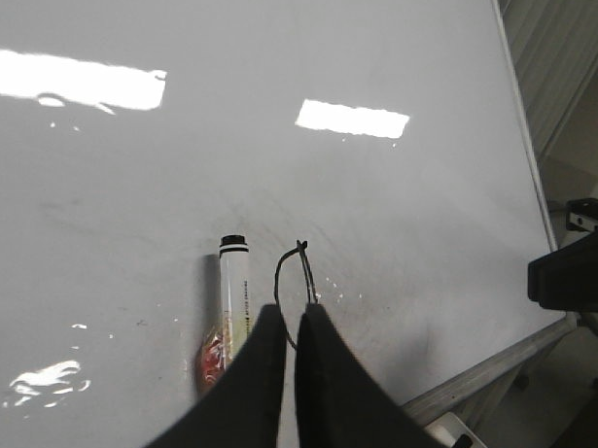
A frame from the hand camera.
Camera distance of the spot at [226, 439]? 2.5 inches.
distance camera the spot at [306, 261] 12.7 inches.
Length of the straight line joining the spot at [378, 170] and the spot at [396, 307]? 4.5 inches.
Of the spot at [263, 186] and the spot at [378, 170], which lies nearer to the camera? The spot at [263, 186].
Guess how far the spot at [396, 307] is from the lens. 15.1 inches.
Tell which is farther away: the spot at [153, 204] or the spot at [220, 403]. The spot at [153, 204].
